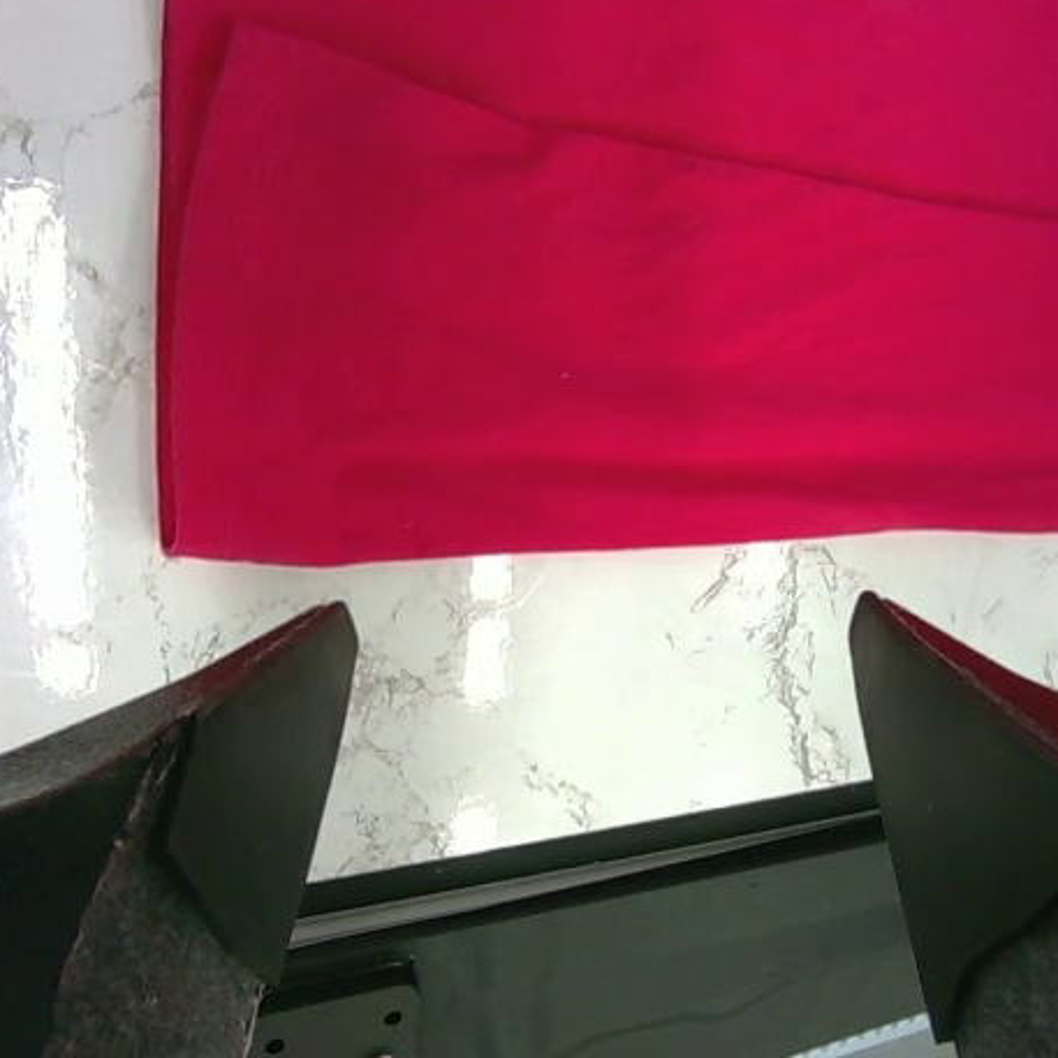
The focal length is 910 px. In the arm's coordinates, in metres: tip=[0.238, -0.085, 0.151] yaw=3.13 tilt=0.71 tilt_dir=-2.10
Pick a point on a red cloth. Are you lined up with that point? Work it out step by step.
Red cloth: pixel (561, 246)
Where the gripper would land if it went straight down: (422, 450)
Offset right in the image ≈ 0.045 m
Offset up in the image ≈ 0.059 m
Image right, in the arm's axes = (cos(yaw), sin(yaw)) = (cos(3.13), sin(3.13)) = (-1.000, 0.012)
Image up, in the arm's axes = (-sin(yaw), cos(yaw)) = (-0.012, -1.000)
Move = offset right × image right + offset up × image up = 0.045 × (-1.000, 0.012) + 0.059 × (-0.012, -1.000) = (-0.046, -0.058) m
Target = tip + move = (0.238, -0.085) + (-0.046, -0.058) = (0.192, -0.143) m
Length of the move = √((-0.046)² + (-0.058)²) = 0.074 m
Lined up (within 0.02 m)? 0.074 ≥ 0.02, so no
